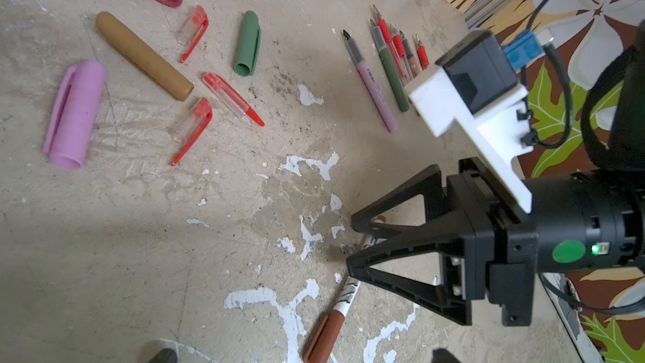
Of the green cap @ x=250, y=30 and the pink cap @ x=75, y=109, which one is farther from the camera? the green cap
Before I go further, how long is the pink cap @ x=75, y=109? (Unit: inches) approx. 2.2 inches
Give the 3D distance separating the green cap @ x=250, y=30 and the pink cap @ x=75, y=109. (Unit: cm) approx. 14.4 centimetres
